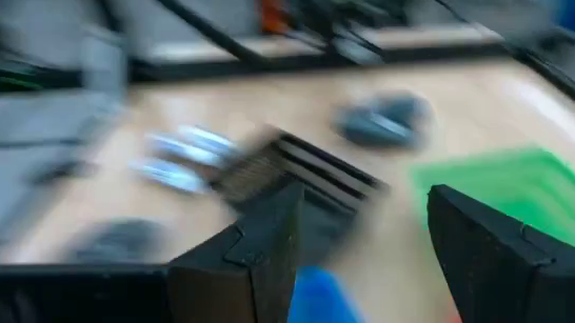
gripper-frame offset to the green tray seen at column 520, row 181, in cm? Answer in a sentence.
The hand-frame displacement from the fingertips to the green tray seen at column 520, row 181 is 18.4 centimetres right, 10.9 centimetres down and 21.5 centimetres forward.
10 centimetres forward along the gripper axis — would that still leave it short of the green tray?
Yes.
